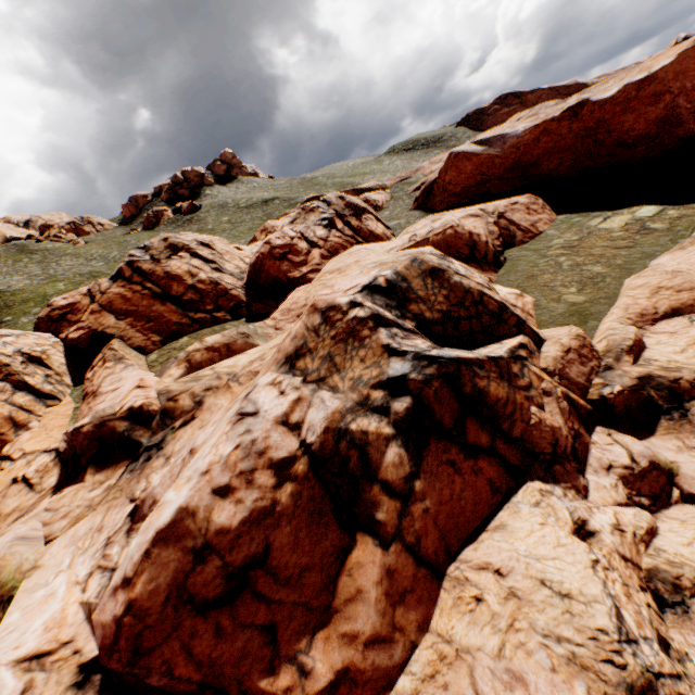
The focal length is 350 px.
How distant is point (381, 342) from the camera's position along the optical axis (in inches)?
388

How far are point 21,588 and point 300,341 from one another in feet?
37.7

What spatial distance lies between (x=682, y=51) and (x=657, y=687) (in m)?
41.2

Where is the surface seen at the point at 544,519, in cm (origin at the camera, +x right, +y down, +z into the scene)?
(439, 383, 774)

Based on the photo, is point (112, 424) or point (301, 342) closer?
point (301, 342)

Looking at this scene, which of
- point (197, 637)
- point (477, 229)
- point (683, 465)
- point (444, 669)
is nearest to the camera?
point (444, 669)

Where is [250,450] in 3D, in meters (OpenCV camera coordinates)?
(-2.31, 2.43, 8.24)

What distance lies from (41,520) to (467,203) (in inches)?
1634

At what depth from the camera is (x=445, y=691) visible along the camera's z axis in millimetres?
6133

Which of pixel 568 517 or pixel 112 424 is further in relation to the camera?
pixel 112 424

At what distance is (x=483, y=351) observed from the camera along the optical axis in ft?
36.9

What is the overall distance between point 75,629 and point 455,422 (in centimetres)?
1110

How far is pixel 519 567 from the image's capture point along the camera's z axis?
21.8 ft

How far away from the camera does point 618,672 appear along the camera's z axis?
514cm

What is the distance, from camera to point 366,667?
261 inches

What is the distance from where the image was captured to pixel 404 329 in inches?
426

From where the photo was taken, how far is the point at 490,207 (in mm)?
27484

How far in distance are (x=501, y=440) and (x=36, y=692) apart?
12.3 meters

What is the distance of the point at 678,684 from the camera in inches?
213

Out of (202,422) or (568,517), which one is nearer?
(568,517)

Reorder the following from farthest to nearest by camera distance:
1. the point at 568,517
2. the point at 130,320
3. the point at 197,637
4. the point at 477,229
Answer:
the point at 130,320 > the point at 477,229 > the point at 568,517 > the point at 197,637

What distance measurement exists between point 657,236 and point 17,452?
39548 millimetres

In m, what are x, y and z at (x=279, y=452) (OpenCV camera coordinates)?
(-1.66, 2.56, 8.49)
